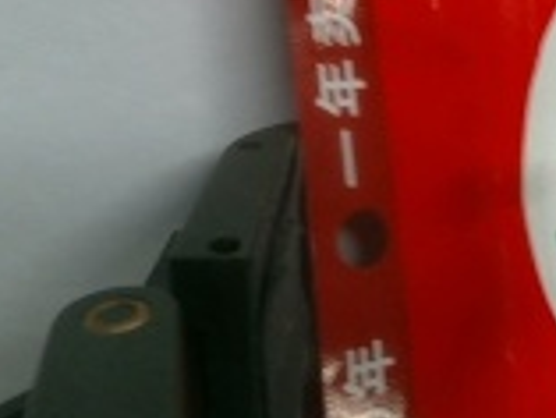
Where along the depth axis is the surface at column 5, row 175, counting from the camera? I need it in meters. 0.109 m
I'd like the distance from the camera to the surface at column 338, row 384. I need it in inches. 4.6 in
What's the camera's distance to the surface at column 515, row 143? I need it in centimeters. 12.7 cm
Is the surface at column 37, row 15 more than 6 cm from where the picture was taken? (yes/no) Yes
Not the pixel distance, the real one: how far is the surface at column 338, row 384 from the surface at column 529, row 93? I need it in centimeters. 5.8 cm
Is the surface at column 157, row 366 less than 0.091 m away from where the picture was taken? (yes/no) Yes
